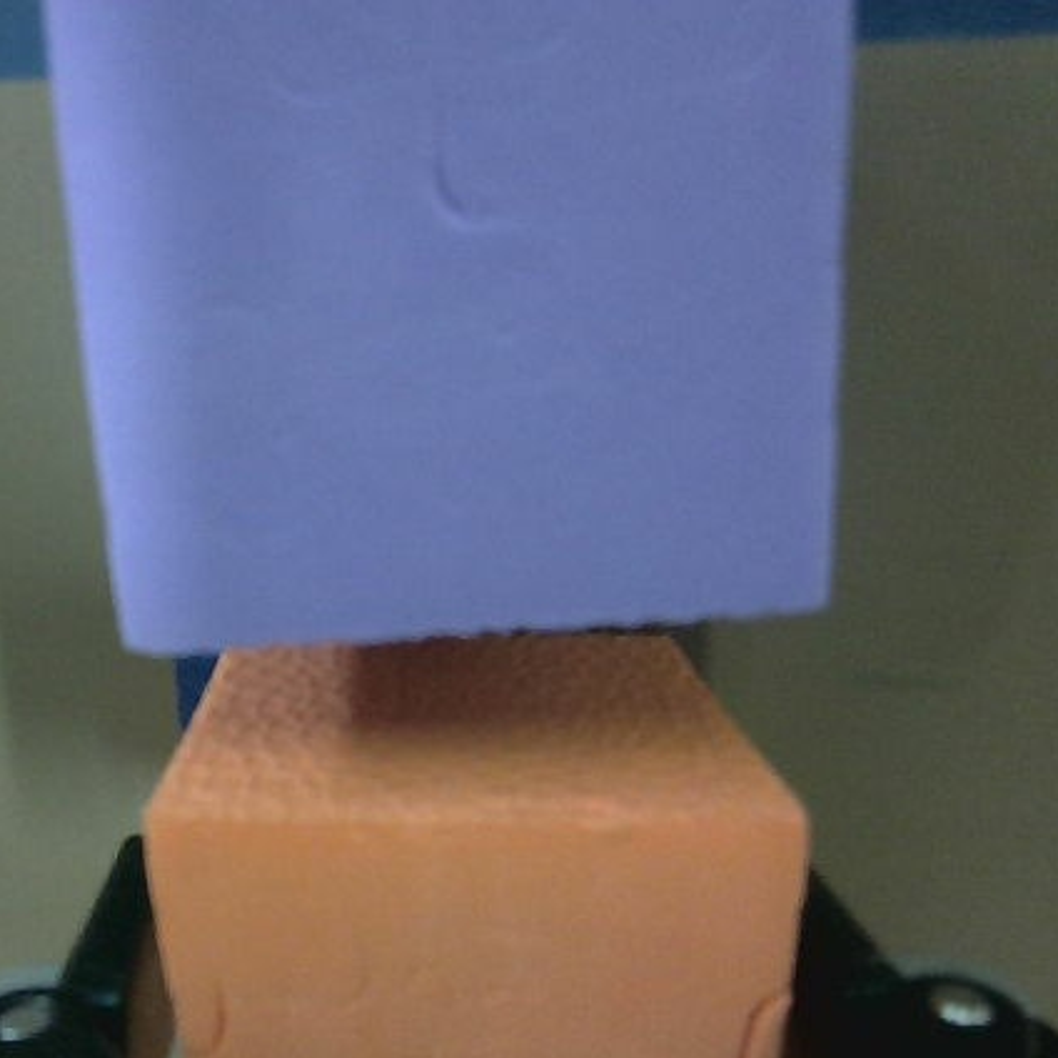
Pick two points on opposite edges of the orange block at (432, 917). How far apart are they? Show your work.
True span ≈ 5.8 cm
Edges: (155, 917), (797, 917)
Span in pixels = 797 − 155 = 642 px
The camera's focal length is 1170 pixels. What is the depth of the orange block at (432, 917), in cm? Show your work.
Distance = focal length × true span ÷ span in pixels = 1170 × 5.8 ÷ 642 = 10.6 cm
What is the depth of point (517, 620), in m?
0.096
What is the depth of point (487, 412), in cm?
9.2
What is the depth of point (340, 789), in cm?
10.7
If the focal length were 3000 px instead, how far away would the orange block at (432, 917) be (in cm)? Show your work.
Distance = focal length × true span ÷ span in pixels = 3000 × 5.8 ÷ 642 = 27.1 cm
